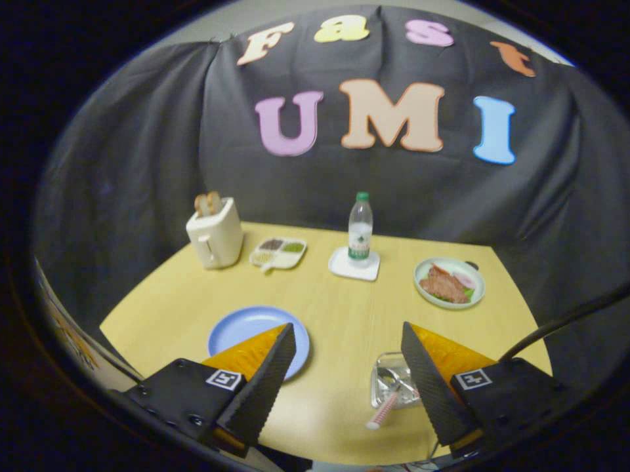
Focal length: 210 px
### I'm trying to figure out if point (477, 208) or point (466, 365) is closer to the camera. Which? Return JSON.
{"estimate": "point (466, 365)"}

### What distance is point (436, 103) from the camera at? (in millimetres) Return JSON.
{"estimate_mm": 450}

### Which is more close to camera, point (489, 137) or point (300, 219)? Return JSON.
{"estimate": "point (489, 137)"}

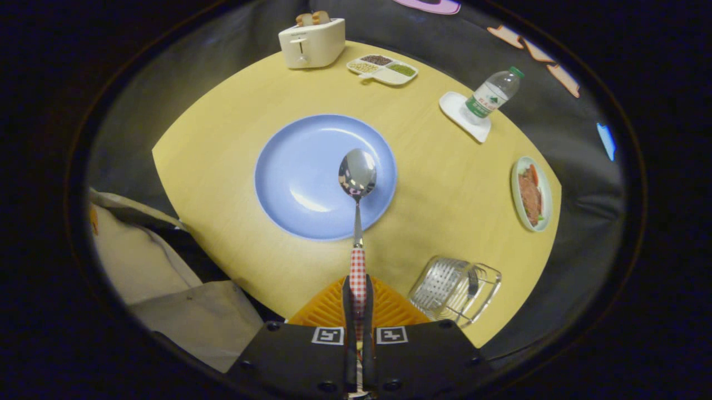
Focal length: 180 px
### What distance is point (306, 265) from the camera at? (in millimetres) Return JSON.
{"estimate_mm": 258}

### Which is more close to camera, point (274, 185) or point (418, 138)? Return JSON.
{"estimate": "point (274, 185)"}

